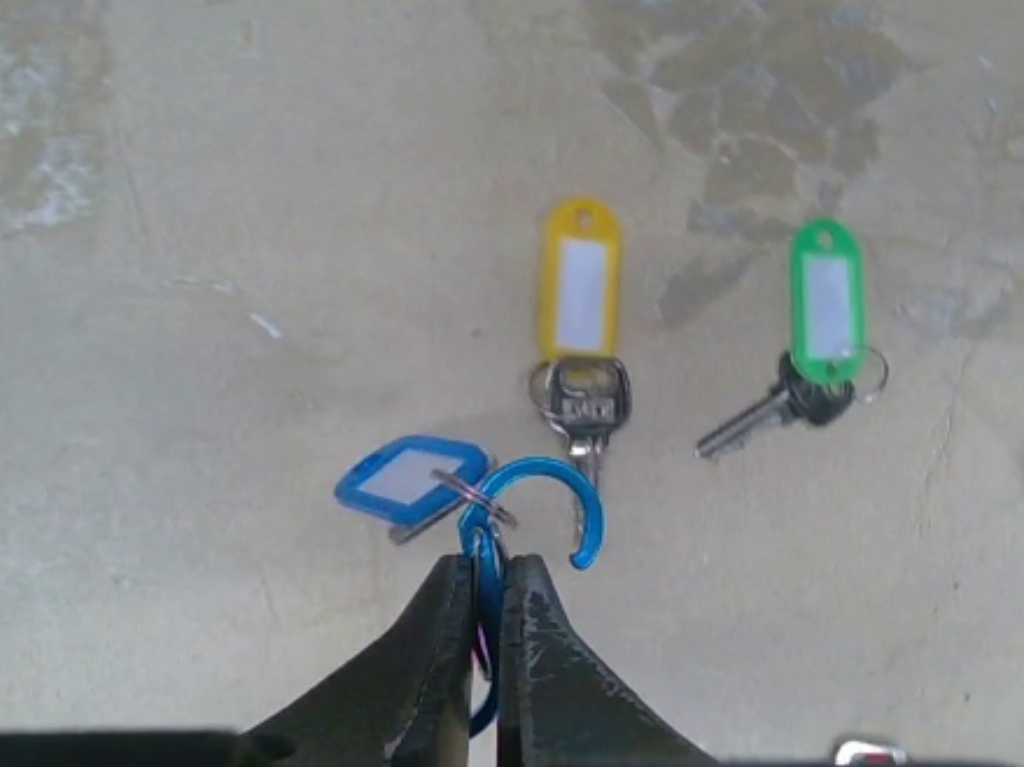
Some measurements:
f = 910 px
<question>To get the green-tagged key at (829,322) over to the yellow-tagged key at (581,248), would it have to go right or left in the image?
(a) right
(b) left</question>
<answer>(b) left</answer>
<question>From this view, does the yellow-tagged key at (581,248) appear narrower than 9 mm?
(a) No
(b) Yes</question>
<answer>(a) No</answer>
